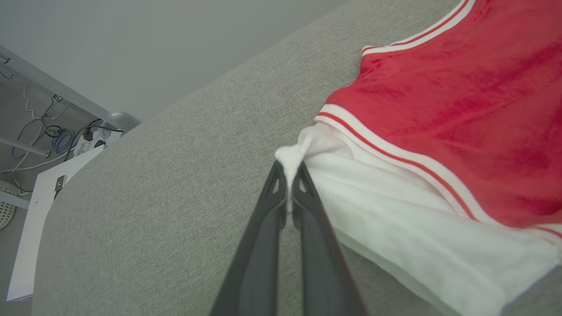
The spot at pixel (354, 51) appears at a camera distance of 20.6 cm.
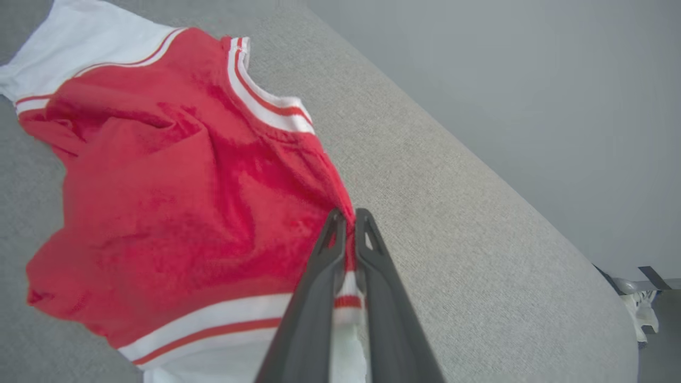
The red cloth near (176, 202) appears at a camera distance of 14.4 cm.
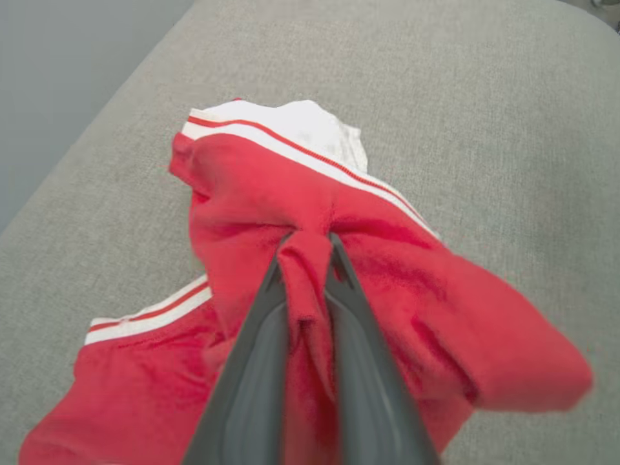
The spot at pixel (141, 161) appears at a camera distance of 23.9 cm.
